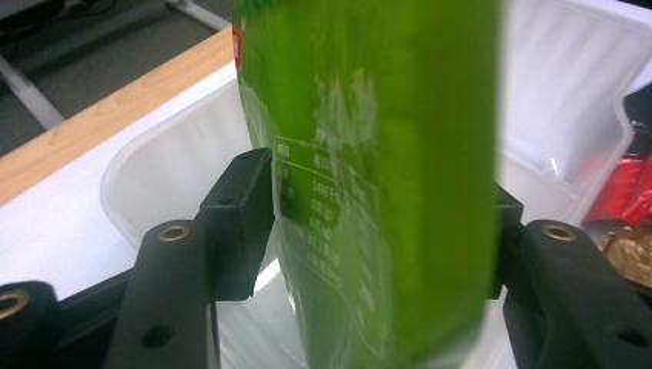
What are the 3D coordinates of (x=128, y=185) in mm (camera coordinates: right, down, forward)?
(-72, 0, 122)

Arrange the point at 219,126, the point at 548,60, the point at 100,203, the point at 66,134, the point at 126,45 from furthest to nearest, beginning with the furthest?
the point at 126,45
the point at 66,134
the point at 100,203
the point at 548,60
the point at 219,126

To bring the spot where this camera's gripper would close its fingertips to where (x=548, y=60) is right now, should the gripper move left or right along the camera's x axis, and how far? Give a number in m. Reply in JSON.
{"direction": "right", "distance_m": 0.127}

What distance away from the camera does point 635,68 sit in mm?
171

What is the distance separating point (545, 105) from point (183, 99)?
27.6cm

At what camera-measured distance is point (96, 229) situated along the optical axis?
0.21m

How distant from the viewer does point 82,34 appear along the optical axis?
1499 millimetres

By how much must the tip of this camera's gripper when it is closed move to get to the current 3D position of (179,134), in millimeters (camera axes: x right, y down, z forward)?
(-65, -16, 28)

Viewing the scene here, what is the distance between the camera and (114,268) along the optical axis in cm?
19.4

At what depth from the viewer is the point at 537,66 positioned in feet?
0.66

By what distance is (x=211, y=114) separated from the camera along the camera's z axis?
0.470 feet

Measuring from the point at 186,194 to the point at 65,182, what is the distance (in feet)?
0.45

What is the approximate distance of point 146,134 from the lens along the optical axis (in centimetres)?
12.6

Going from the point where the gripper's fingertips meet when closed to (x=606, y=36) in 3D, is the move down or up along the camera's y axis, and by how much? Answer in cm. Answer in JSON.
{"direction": "up", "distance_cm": 7.3}

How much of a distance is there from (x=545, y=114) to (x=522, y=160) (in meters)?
0.04

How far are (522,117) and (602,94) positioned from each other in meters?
0.04

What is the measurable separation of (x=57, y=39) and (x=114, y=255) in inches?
71.06

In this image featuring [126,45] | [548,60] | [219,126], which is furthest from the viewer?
[126,45]

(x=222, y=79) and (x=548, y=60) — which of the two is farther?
(x=222, y=79)

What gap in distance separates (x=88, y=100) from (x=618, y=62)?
1.52 metres

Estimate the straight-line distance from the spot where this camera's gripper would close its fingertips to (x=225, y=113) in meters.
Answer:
0.07

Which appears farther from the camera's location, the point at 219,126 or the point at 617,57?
the point at 617,57

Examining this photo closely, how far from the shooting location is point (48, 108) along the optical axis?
3.874ft

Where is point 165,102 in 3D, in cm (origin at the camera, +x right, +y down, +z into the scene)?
(-14.2, -7.3, 29.4)

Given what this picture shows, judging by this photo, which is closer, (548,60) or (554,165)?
(548,60)

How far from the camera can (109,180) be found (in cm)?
11.4

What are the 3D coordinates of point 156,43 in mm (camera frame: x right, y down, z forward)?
(-751, -623, 1463)
